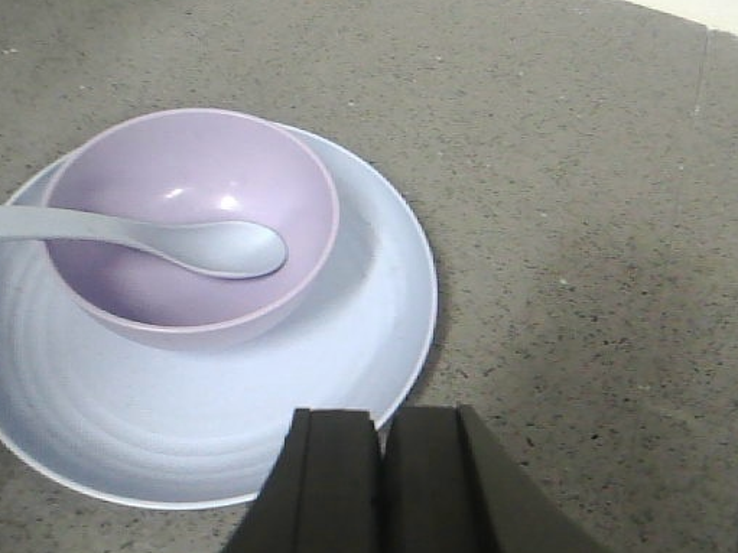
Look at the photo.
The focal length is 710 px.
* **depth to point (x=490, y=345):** 37 centimeters
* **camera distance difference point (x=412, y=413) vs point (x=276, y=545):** 3 centimeters
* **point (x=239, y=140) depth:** 37 centimeters
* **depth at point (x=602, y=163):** 46 centimeters
